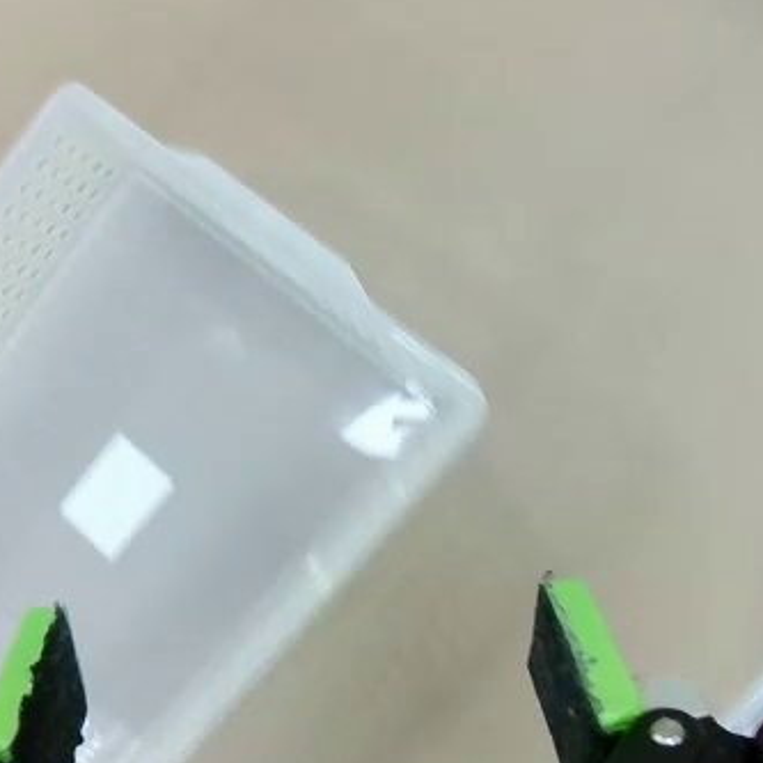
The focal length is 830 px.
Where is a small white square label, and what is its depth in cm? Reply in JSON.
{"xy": [120, 493], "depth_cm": 38.6}
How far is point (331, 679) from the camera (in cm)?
36.5
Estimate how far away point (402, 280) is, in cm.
36.4
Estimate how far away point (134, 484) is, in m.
0.39
